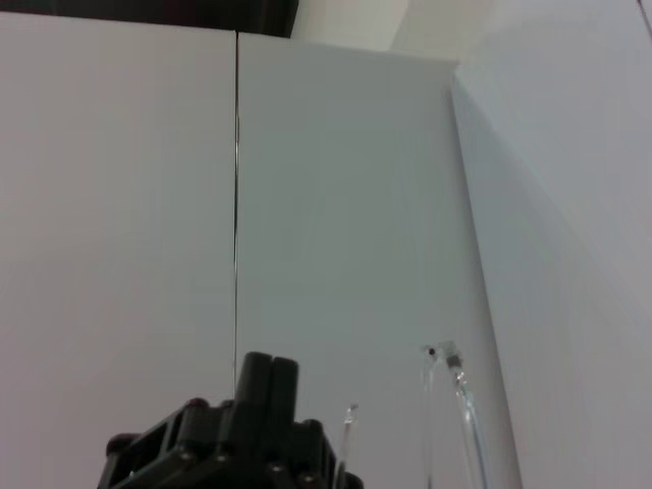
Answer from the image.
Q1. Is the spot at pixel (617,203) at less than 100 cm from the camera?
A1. yes

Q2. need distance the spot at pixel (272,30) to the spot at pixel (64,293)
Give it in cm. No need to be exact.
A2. 285 cm

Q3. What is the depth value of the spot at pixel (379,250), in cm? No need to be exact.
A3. 91 cm

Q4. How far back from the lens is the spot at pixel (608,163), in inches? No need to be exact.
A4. 25 in

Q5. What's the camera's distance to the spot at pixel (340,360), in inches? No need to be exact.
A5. 33 in

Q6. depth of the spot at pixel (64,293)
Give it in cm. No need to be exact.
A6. 81 cm

